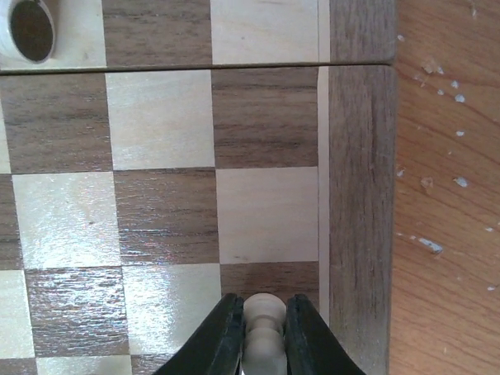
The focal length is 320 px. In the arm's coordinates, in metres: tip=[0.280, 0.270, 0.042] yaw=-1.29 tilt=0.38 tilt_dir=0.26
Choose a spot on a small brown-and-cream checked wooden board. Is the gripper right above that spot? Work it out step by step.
Small brown-and-cream checked wooden board: pixel (162, 192)
Spot straight below the gripper: (268, 306)
Gap right in the picture ≈ -0.032 m
Gap up in the picture ≈ 0.033 m
Picture right, in the arm's axes = (cos(yaw), sin(yaw)) = (cos(-1.29), sin(-1.29)) = (0.277, -0.961)
Picture up, in the arm's axes = (-sin(yaw), cos(yaw)) = (0.961, 0.277)
Move = gap right * picture right + gap up * picture up = -0.032 * (0.277, -0.961) + 0.033 * (0.961, 0.277) = (0.023, 0.040) m
New position = tip + move = (0.280, 0.270) + (0.023, 0.040) = (0.303, 0.310) m
Distance to move = sqrt(0.023^2 + 0.040^2) = 0.046 m
Lined up (within 0.02 m)? 0.046 >= 0.02, so no
